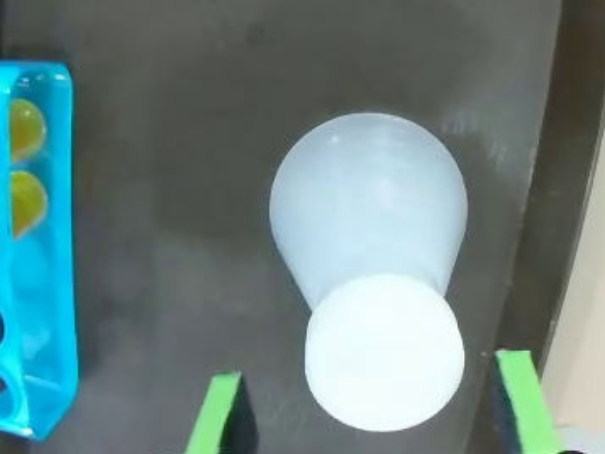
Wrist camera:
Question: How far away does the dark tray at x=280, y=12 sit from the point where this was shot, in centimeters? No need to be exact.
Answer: 25 cm

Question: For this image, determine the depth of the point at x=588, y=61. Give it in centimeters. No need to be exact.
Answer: 23 cm

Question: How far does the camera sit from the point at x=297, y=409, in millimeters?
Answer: 307 mm

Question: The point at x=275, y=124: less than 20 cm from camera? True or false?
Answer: False

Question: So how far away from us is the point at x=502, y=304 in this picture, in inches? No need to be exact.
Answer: 11 in

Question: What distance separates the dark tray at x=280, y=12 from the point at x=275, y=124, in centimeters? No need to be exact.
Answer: 5 cm

